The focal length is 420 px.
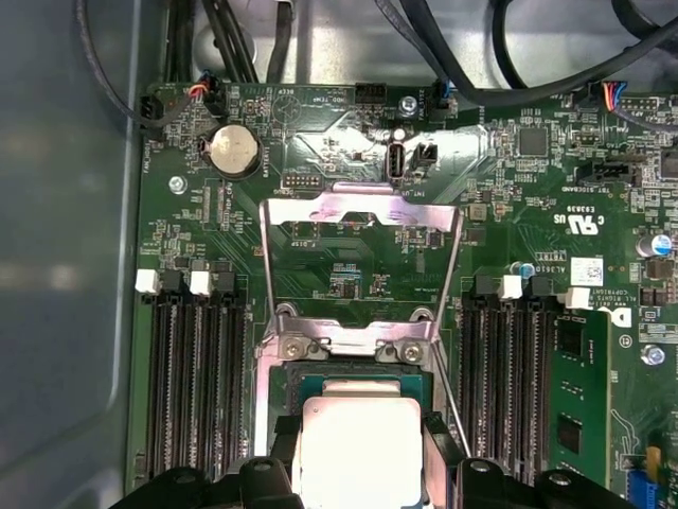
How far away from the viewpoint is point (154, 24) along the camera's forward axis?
18.4 centimetres

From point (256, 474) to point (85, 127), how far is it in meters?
0.12

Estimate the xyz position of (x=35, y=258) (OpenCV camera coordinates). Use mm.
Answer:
(-87, 0, 121)

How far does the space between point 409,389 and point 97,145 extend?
0.14m

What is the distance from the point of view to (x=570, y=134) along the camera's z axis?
17.2 cm

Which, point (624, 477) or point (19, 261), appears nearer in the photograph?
point (19, 261)

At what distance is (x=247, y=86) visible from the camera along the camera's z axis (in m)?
0.18

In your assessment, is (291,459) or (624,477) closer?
(291,459)

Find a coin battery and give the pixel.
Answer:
(234, 148)

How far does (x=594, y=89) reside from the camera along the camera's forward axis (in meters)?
0.16

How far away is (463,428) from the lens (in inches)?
6.49

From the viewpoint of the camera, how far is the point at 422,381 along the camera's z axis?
6.22 inches

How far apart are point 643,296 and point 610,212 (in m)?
0.04

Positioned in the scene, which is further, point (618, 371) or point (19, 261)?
point (618, 371)

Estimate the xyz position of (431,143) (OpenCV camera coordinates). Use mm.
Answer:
(39, -47, 172)

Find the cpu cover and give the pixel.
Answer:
(360, 207)

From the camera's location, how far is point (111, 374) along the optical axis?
0.530 ft

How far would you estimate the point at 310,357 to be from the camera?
16.3cm

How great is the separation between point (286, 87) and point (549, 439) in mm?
175
